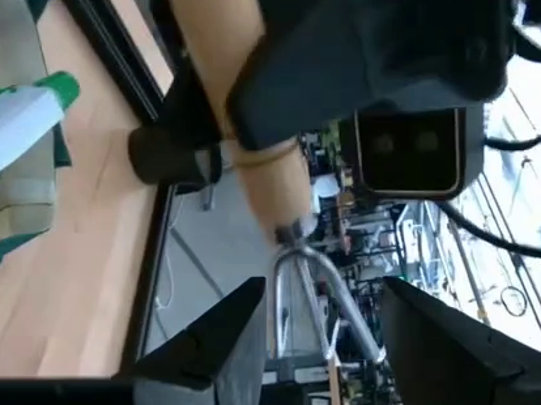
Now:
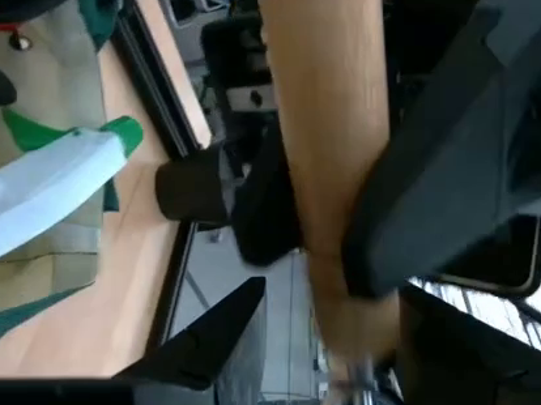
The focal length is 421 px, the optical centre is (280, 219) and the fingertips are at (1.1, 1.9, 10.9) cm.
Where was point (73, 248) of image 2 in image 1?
[29, 200]
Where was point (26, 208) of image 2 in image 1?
out of view
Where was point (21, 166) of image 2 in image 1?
out of view
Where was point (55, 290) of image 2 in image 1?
[13, 235]
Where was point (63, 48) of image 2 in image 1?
out of view
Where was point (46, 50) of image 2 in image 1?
out of view
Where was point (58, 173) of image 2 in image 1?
out of view
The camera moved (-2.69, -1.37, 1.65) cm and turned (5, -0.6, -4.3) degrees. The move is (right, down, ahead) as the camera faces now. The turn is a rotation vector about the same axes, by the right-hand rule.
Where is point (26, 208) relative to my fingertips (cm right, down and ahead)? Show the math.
In image 1: out of view, so can't triangulate
Depth ~ 14.0 cm
Right of the camera = (x - centre x) * depth / focal length = (26 - 280) * 14.0 / 421 = -8.4 cm
Down from the camera = (y - centre y) * depth / focal length = (208 - 219) * 14.0 / 421 = -0.4 cm
From the fingertips = (right, down, depth) - fingertips = (-8.4, -0.4, 14.0) - (1.1, 1.9, 10.9) = (-9.5, -2.3, 3.1) cm
Between the fingers? no
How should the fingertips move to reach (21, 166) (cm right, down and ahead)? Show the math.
In image 1: out of view, so can't triangulate
Depth ~ 15.0 cm
Right of the camera = (x - centre x) * depth / focal length = (21 - 280) * 15.0 / 421 = -9.2 cm
Down from the camera = (y - centre y) * depth / focal length = (166 - 219) * 15.0 / 421 = -1.9 cm
From the fingertips = (right, down, depth) - fingertips = (-9.2, -1.9, 15.0) - (1.1, 1.9, 10.9) = (-10.3, -3.8, 4.1) cm
Between the fingers? no
